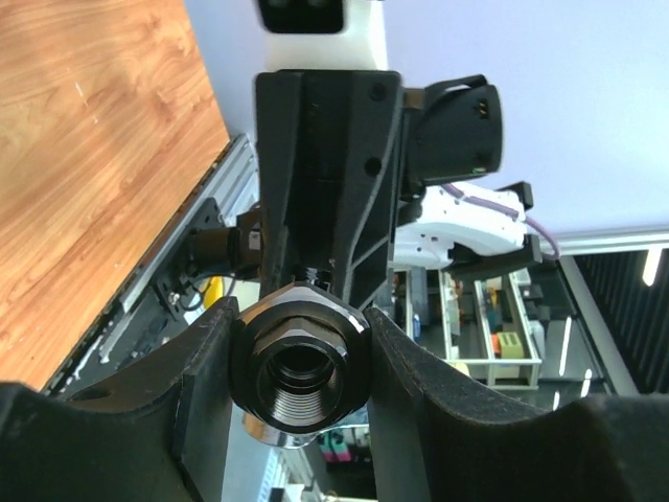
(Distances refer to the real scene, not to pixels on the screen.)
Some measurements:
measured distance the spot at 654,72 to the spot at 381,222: 689 mm.
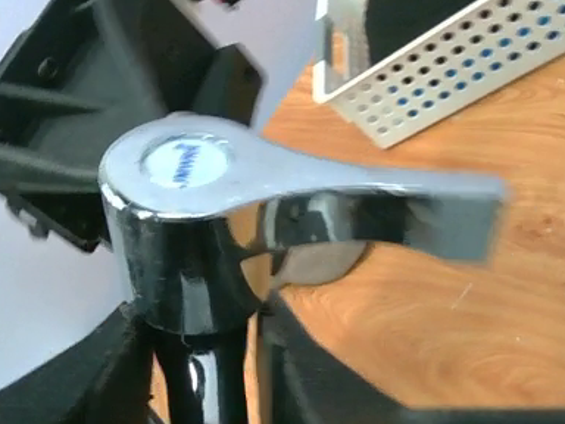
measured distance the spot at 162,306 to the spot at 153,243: 13 mm.
